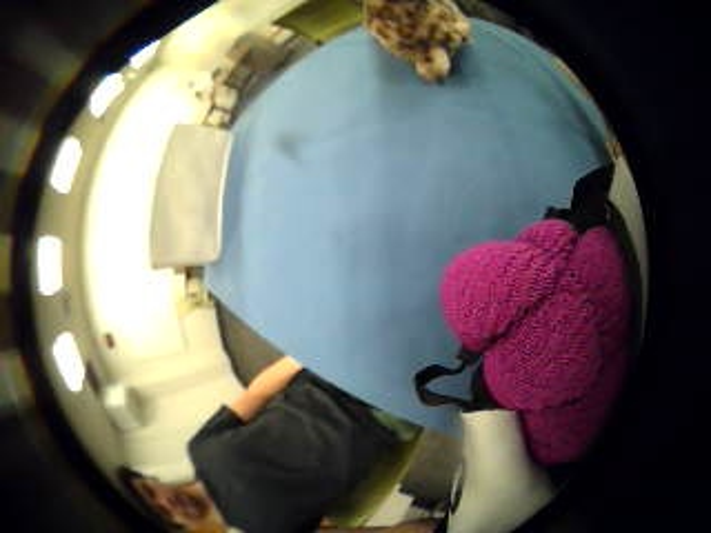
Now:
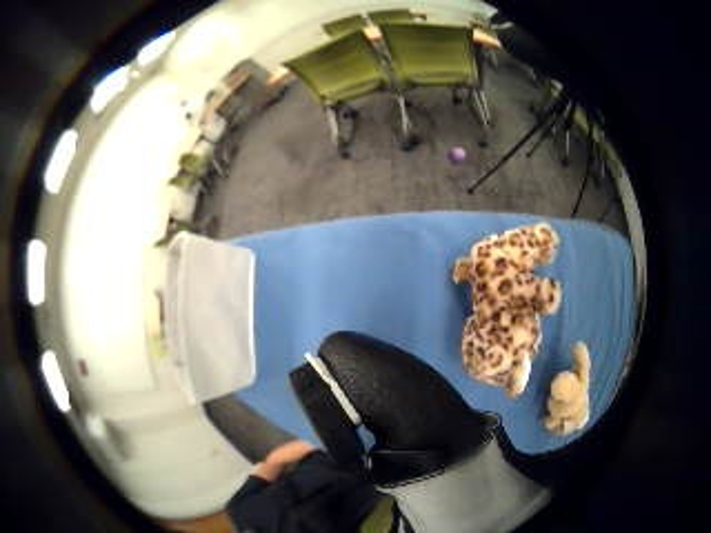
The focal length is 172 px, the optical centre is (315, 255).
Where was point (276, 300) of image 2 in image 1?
[240, 154]
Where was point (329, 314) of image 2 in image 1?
[275, 125]
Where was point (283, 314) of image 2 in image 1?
[243, 161]
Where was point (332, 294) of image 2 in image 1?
[278, 108]
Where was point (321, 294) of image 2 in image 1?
[270, 115]
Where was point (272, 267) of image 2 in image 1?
[241, 131]
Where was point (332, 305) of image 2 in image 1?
[277, 116]
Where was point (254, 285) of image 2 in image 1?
[229, 158]
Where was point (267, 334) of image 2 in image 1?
[231, 194]
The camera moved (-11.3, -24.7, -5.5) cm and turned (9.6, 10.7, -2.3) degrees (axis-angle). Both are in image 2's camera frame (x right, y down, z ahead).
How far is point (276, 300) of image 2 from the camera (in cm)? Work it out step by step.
Match in image 1: (240, 154)
Lens distortion: too large to triangulate
Depth ~ 33.9 cm
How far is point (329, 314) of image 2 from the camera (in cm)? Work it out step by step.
Match in image 1: (275, 125)
Lens distortion: too large to triangulate
Depth ~ 27.1 cm
